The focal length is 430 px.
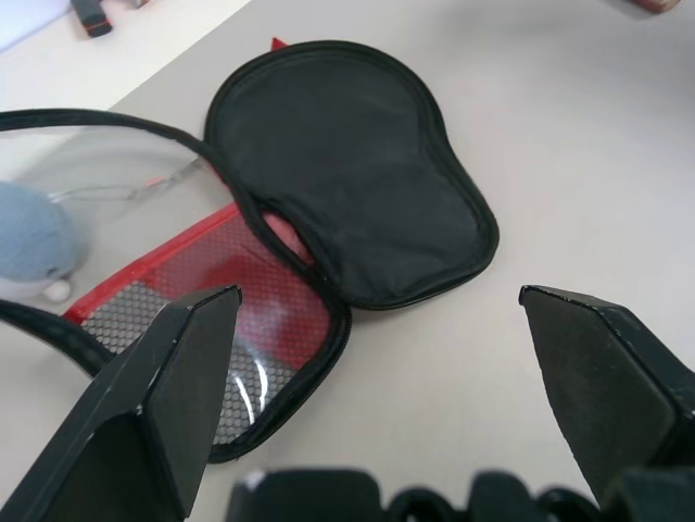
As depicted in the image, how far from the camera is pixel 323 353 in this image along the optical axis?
0.24 meters

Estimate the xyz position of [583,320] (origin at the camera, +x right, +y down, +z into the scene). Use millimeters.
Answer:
(44, 11, 79)

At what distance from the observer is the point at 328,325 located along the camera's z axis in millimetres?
248

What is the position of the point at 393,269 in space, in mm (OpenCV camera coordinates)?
(28, 4, 257)

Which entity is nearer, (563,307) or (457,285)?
(563,307)

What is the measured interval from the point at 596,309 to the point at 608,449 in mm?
24

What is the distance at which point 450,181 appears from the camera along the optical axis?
28.4 cm

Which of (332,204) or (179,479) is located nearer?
(179,479)

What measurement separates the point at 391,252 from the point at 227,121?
0.16m

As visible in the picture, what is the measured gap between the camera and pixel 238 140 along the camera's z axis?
308 millimetres

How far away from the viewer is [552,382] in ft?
0.30

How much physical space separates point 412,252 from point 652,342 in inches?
7.59

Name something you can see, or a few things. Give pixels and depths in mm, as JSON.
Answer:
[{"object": "case", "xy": [327, 218], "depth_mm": 274}]

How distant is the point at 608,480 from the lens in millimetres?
70

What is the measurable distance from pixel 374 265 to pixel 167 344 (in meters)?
0.20

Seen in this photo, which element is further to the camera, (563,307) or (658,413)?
(563,307)

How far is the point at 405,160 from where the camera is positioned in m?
0.29

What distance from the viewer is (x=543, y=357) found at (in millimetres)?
95
